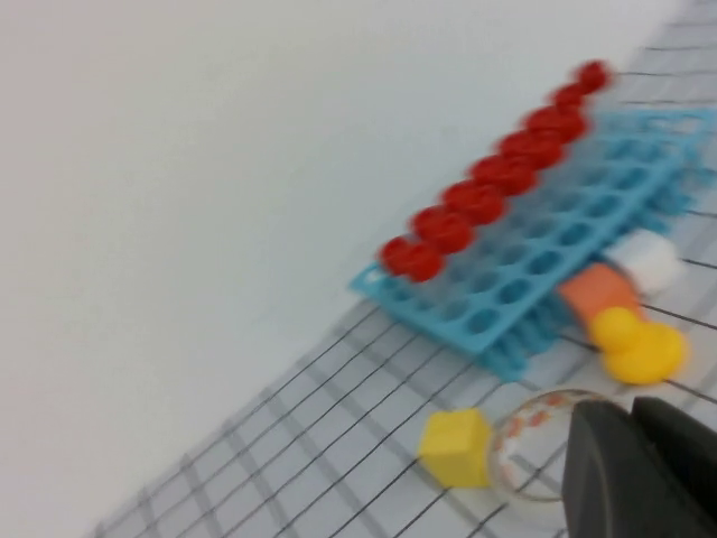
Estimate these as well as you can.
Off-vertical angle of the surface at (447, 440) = 88°
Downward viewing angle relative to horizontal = 25°
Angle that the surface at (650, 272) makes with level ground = 84°
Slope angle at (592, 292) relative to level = 9°
